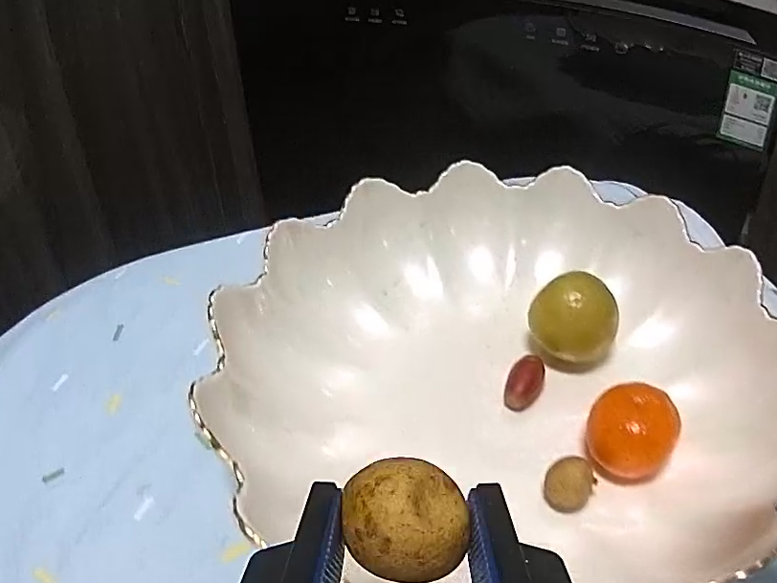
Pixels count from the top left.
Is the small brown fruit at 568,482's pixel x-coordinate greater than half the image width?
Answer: yes
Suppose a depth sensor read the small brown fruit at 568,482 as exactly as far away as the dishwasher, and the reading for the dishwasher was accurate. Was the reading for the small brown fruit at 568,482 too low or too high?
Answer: too high
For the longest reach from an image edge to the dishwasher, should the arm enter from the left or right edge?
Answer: left
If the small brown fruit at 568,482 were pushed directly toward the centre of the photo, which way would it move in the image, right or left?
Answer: left
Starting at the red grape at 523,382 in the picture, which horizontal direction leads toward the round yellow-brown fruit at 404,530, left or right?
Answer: left
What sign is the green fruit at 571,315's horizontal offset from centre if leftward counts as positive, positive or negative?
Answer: negative
